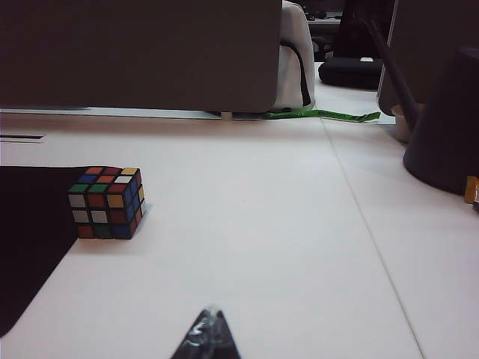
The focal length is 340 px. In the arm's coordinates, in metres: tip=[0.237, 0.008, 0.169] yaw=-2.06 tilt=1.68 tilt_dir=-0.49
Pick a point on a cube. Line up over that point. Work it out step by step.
Cube: at (107, 203)
Going straight down, the gripper lands: below the image
Gap right in the image: about -0.134 m
Gap up in the image: about 0.229 m
Image right, in the arm's axes = (cos(yaw), sin(yaw)) = (cos(-2.06), sin(-2.06)) = (-0.470, -0.883)
Image up, in the arm's axes = (-sin(yaw), cos(yaw)) = (0.883, -0.470)
Move = gap right * image right + gap up * image up = -0.134 * (-0.470, -0.883) + 0.229 * (0.883, -0.470) = (0.265, 0.011) m
Target = tip + move = (0.237, 0.008) + (0.265, 0.011) = (0.502, 0.019) m
Length of the move = sqrt(0.265^2 + 0.011^2) = 0.265 m
Already lined up (within 0.02 m)? 0.265 >= 0.02, so no
